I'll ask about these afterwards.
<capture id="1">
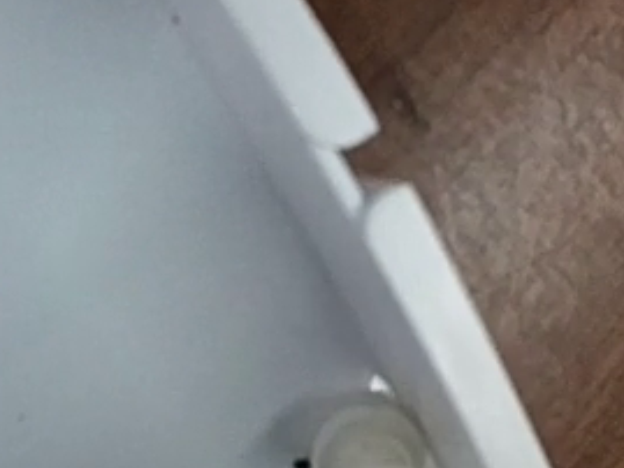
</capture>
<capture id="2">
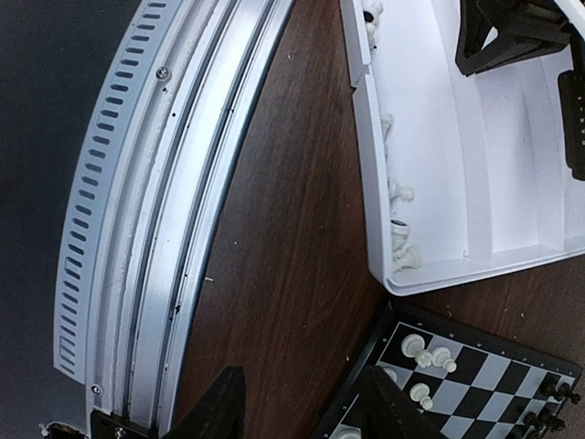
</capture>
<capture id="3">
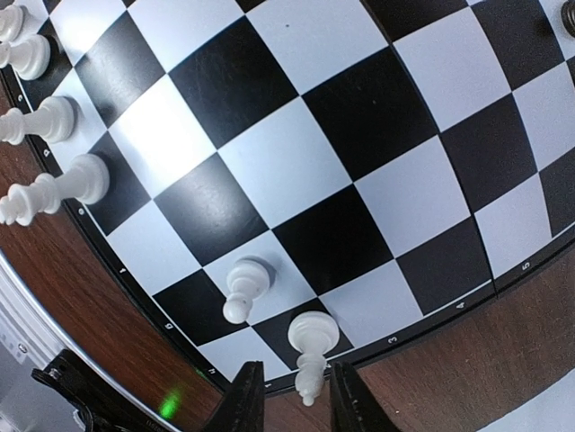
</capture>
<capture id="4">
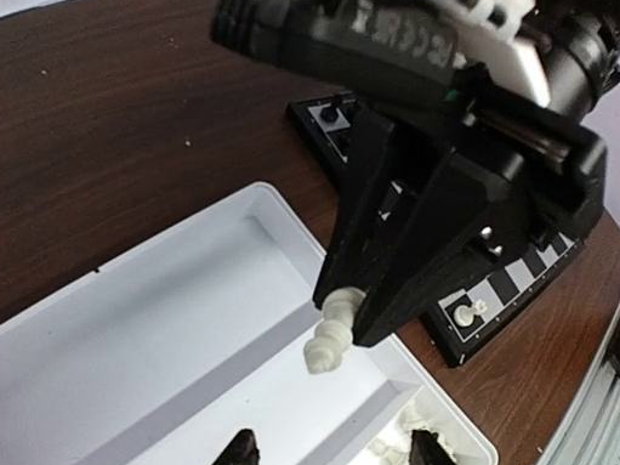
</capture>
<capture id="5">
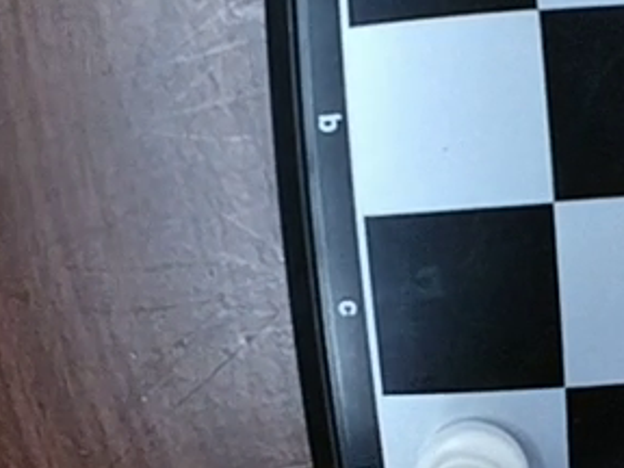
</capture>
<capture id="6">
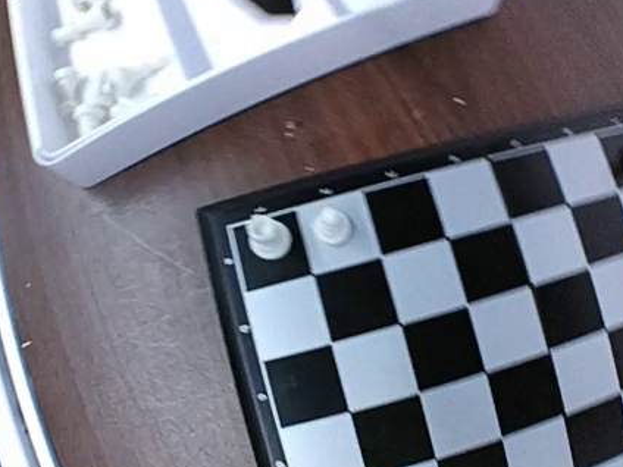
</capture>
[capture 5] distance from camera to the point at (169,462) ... 16.0 cm
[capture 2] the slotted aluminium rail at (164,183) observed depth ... 20.8 cm
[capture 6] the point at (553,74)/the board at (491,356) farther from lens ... the point at (553,74)
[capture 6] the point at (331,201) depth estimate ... 22.9 cm
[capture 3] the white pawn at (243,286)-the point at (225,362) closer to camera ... the white pawn at (243,286)
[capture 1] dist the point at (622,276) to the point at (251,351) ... 5.8 cm
